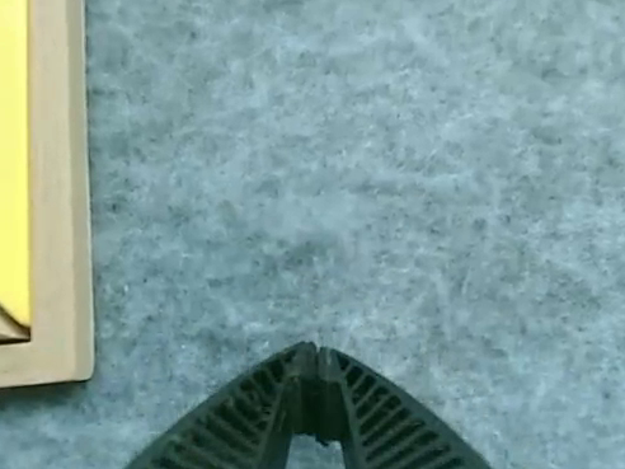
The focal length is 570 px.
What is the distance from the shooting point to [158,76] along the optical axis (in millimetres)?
150

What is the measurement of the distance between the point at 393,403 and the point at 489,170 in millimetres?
62

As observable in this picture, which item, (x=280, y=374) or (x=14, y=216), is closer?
(x=280, y=374)

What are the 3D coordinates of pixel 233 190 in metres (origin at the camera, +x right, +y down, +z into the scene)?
(-0.019, -0.011, 0.141)

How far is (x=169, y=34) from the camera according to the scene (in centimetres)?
15.2

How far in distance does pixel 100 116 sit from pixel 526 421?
12.6 centimetres

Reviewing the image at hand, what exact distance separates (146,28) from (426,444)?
0.123 metres

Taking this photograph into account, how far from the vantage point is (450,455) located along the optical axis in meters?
0.088

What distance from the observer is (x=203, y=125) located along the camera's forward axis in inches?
5.72

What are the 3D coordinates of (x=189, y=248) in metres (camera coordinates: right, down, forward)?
(-0.029, 0.003, 0.140)

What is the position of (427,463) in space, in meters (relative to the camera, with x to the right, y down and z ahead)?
(0.018, 0.036, 0.087)

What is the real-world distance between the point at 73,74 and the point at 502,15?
107mm

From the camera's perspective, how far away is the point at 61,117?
0.142 m

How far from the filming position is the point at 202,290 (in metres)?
0.138

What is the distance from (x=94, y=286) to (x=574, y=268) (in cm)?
11.4

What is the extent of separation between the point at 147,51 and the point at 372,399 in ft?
0.344

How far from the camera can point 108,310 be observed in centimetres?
14.1

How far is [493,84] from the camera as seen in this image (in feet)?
0.455

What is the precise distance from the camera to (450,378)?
0.128 m

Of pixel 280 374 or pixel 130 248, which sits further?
pixel 130 248
